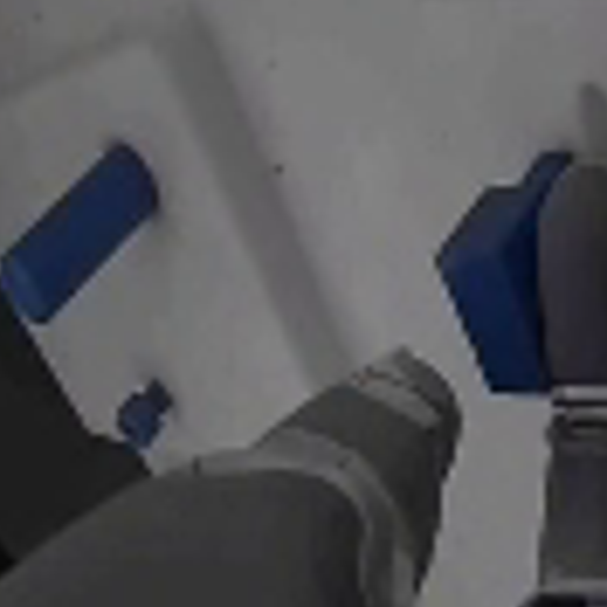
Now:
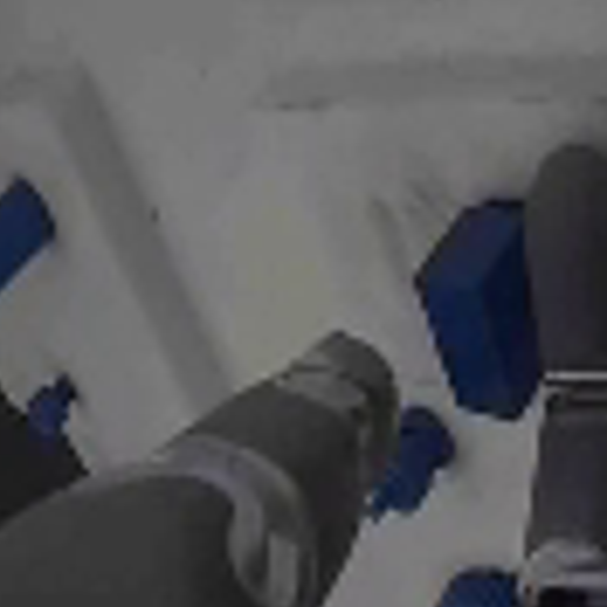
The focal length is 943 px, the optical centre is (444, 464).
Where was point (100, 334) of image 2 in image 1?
[204, 318]
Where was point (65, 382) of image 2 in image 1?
[157, 388]
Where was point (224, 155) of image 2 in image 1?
[374, 79]
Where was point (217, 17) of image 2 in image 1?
out of view
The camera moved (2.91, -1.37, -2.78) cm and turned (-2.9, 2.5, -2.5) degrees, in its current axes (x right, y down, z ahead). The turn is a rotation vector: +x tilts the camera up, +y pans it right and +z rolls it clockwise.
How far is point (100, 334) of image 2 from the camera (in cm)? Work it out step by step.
Same point in image 1: (204, 318)
Lens distortion: too large to triangulate
Depth by eye ≈ 25.9 cm
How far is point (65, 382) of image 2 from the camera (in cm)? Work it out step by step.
Same point in image 1: (157, 388)
Lens distortion: too large to triangulate
Depth by eye ≈ 30.0 cm
